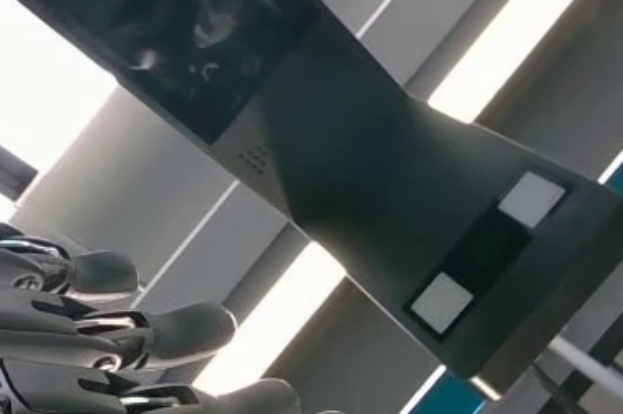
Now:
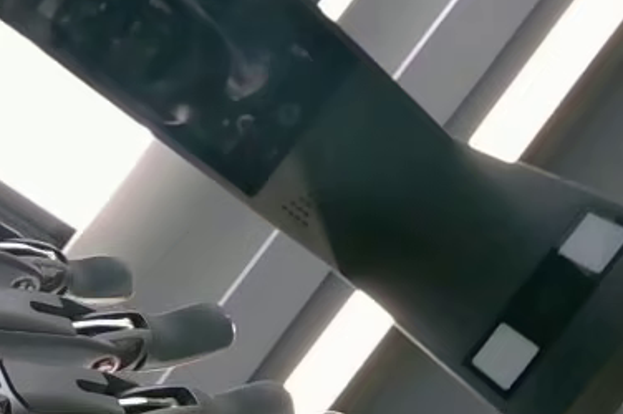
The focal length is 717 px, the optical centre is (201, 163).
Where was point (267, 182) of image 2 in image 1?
[226, 131]
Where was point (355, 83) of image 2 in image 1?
[317, 39]
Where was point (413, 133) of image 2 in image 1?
[370, 88]
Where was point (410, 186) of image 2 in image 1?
[364, 139]
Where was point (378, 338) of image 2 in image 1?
[331, 288]
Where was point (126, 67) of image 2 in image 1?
[92, 11]
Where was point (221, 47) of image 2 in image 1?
out of view
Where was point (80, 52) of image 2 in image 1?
out of view
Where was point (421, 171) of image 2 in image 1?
[376, 125]
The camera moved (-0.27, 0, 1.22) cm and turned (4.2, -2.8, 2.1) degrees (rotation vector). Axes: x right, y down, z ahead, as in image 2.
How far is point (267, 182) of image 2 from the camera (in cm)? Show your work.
Match in image 1: (226, 131)
Lens distortion: small
Corrected for the turn = (226, 131) rotated by (-4.2, 2.8, -2.1) degrees = (261, 182)
Disparity in x = 261 - 267 = -6 px, too small to triangulate
Estimated depth ≈ 53.0 cm
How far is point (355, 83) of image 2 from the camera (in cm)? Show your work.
Match in image 1: (317, 39)
Lens distortion: small
Corrected for the turn = (317, 39) rotated by (-4.2, 2.8, -2.1) degrees = (348, 87)
Disparity in x = 348 - 355 = -7 px, too small to triangulate
Estimated depth ≈ 52.0 cm
